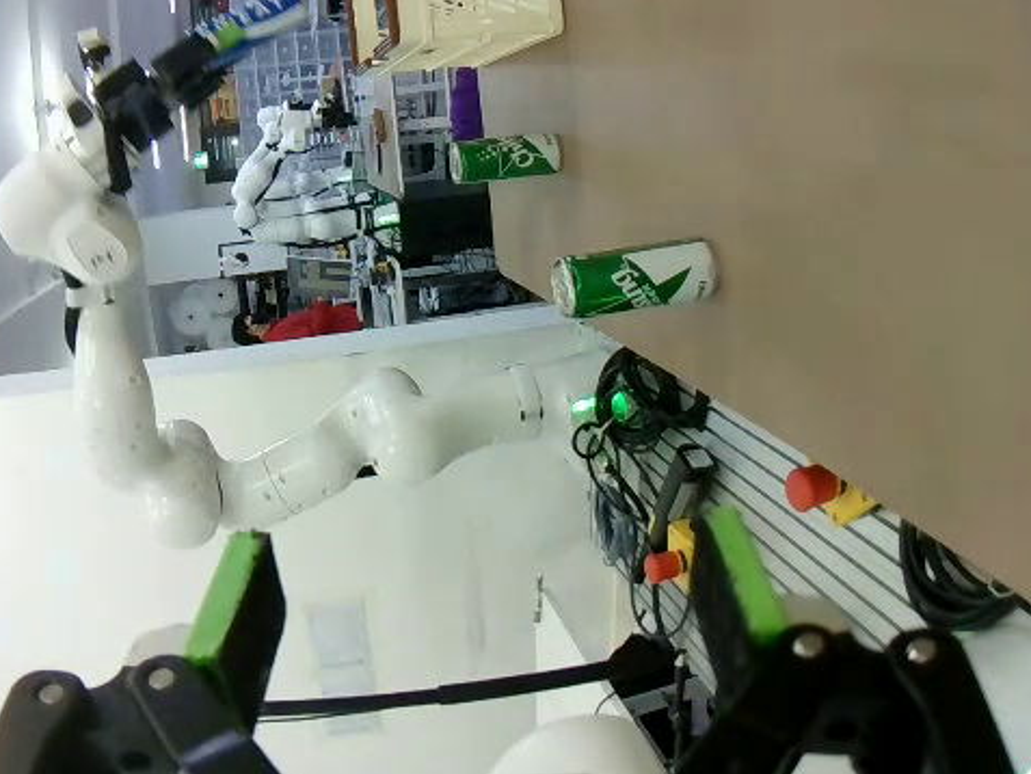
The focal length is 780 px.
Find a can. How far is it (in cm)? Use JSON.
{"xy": [668, 273], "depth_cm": 61.9}
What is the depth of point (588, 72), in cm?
83.1
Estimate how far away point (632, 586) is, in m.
1.139
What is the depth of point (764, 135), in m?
0.536
